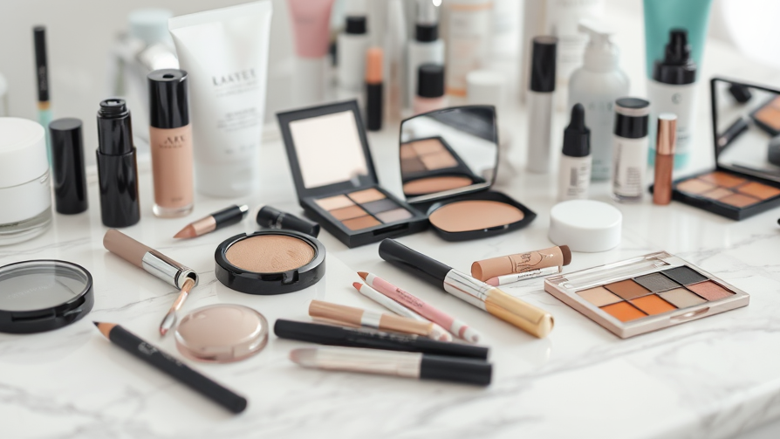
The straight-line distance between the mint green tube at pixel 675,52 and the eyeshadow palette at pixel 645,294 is 22.4 cm.
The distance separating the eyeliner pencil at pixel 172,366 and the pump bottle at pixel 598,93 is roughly 40.1 cm.
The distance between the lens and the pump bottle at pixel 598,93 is 111.4 cm.
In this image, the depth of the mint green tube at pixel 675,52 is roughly 111.2 cm.
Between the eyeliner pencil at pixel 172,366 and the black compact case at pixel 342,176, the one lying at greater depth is the black compact case.
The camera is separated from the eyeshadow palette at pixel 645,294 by 96.6 cm.
